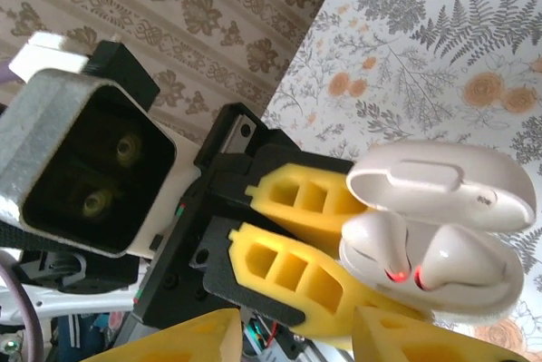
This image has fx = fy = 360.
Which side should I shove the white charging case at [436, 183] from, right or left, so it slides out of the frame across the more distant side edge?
right

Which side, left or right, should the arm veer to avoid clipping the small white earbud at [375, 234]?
left

